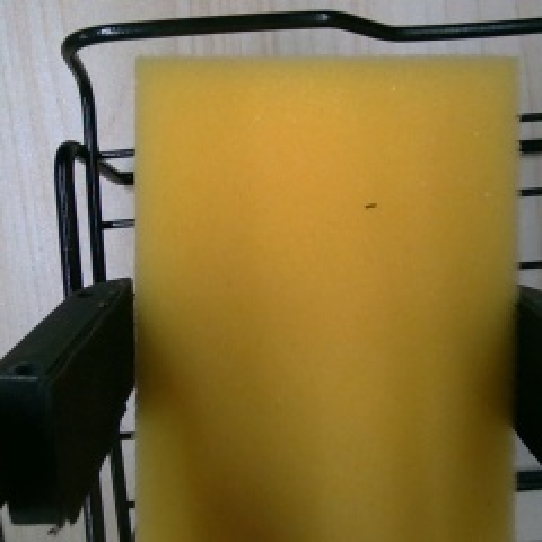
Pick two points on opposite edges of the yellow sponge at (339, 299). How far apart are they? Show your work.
Actual size ≈ 6.0 cm
Edge pixels: (136, 299), (513, 299)
Apparent size = 513 - 136 = 377 px
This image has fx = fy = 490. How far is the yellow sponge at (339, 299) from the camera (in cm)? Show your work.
Distance = focal length × actual size / apparent size = 490 × 6.0 / 377 = 7.8 cm
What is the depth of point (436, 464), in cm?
7.5
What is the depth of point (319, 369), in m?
0.073
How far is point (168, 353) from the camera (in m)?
0.076
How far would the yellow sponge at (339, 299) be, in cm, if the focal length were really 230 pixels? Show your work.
Distance = focal length × actual size / apparent size = 230 × 6.0 / 377 = 3.7 cm
